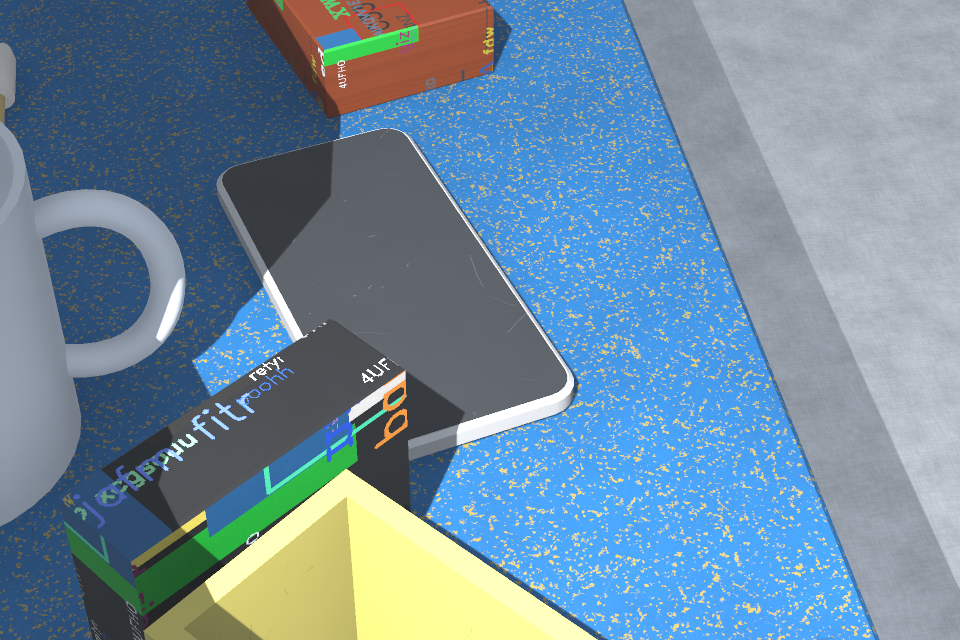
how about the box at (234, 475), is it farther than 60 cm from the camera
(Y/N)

N.

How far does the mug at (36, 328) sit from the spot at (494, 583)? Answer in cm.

15.9 cm.

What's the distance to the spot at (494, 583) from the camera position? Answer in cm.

37.9 cm.

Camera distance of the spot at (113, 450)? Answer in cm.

50.4 cm.

